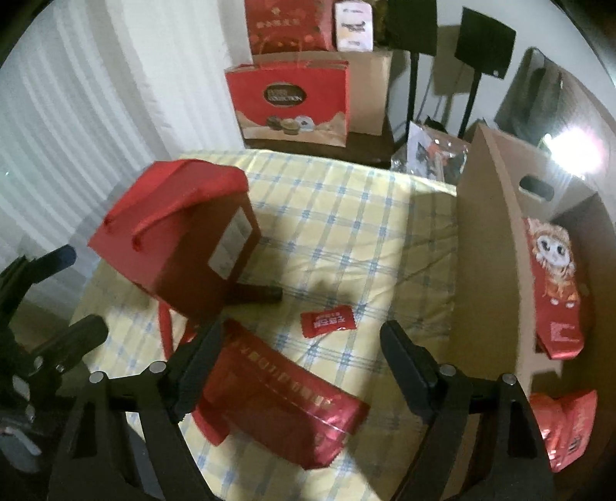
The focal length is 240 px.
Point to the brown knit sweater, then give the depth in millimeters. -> No brown knit sweater in view, so I can't say.
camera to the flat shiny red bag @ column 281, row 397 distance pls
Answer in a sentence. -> The depth is 167 millimetres.
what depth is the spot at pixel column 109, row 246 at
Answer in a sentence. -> The depth is 155 millimetres.
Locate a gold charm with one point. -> I'd need a view that shows the gold charm, and this one doesn't.
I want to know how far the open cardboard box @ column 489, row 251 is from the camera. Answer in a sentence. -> The camera is 144 millimetres from the open cardboard box @ column 489, row 251.
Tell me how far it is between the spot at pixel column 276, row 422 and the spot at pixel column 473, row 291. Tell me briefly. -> Looks like 194 millimetres.
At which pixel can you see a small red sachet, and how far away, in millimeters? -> column 327, row 320, 201 millimetres
